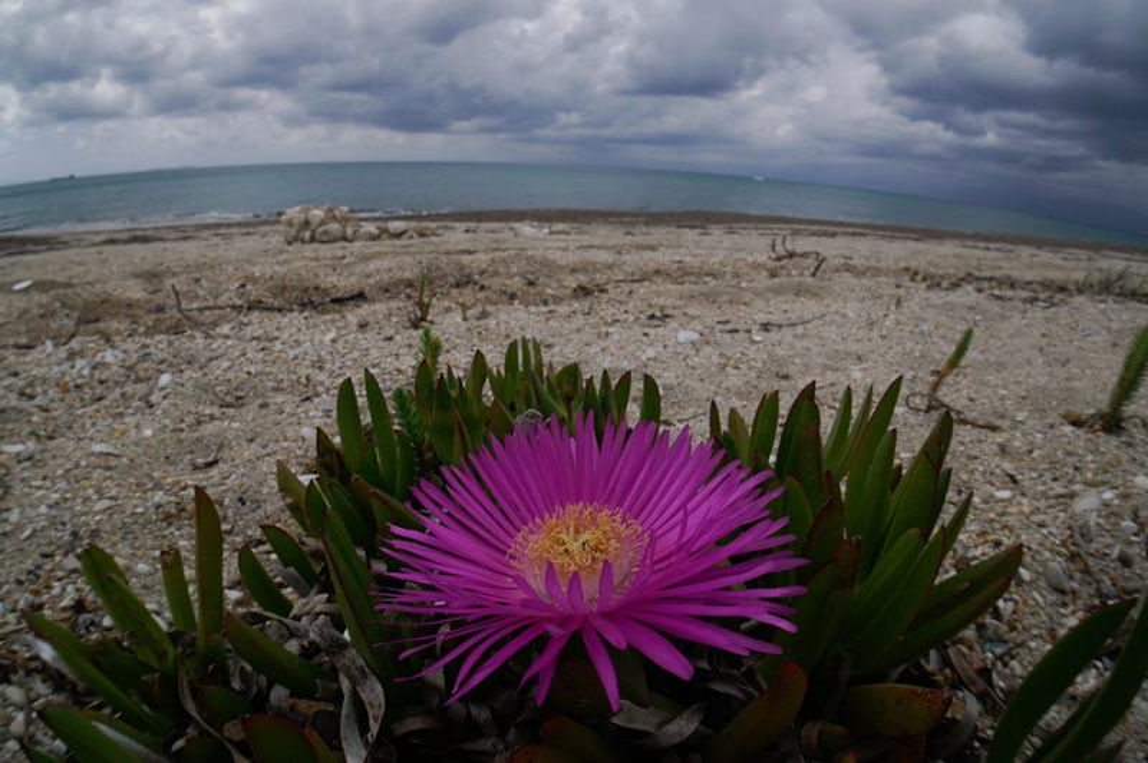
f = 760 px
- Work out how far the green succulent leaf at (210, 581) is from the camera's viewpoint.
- Roughly 19.7 cm.
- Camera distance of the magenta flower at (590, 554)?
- It's about 18.5 cm away.
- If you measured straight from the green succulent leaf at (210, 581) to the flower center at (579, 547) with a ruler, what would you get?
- It comes to 9.7 cm.
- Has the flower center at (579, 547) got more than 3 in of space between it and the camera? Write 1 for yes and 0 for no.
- 1
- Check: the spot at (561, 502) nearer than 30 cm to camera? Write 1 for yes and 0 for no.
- 1
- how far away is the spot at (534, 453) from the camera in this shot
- That's 20.3 cm.
